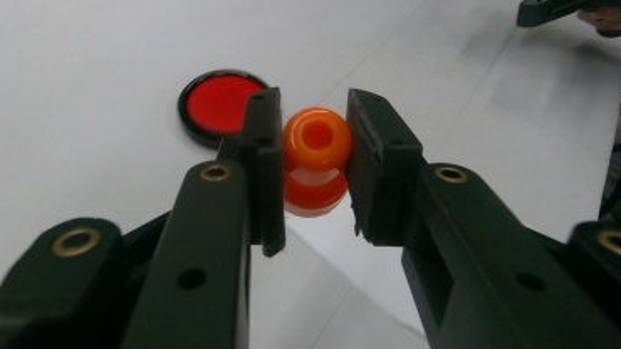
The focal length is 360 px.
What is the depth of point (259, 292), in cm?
18.5
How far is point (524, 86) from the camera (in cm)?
31.7
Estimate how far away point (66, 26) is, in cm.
30.3
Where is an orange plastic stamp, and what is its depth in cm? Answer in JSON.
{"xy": [316, 131], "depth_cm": 10.4}
